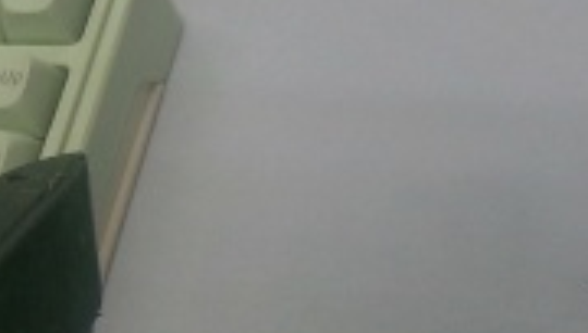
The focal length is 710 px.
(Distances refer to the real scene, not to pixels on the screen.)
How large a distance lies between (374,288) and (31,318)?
95 millimetres

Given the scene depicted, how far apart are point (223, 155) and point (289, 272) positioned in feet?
0.13

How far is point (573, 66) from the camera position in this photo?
0.623 ft

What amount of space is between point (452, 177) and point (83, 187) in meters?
0.10

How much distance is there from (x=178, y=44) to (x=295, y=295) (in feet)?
0.29

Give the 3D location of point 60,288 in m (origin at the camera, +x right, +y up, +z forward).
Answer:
(-0.029, -0.015, 0.087)

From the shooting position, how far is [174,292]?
0.545 ft

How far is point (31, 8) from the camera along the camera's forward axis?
6.66 inches

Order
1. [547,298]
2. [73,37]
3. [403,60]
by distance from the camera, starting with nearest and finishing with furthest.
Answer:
[547,298] → [73,37] → [403,60]

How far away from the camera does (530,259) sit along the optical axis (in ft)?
0.52

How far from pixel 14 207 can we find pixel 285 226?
9.4 cm

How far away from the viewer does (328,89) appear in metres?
0.20

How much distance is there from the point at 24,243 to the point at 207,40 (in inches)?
5.55

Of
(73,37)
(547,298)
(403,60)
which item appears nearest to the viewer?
(547,298)

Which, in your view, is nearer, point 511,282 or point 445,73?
point 511,282

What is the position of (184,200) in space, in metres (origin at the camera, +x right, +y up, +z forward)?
(-0.028, -0.009, 0.181)

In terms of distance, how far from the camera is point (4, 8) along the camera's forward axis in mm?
171

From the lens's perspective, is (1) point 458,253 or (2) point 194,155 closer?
(1) point 458,253

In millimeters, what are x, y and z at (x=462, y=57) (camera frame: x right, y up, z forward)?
(46, 30, 196)

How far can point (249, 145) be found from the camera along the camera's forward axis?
0.19 m

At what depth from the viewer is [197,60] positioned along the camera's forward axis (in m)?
0.21

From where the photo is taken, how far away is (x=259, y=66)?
0.20m
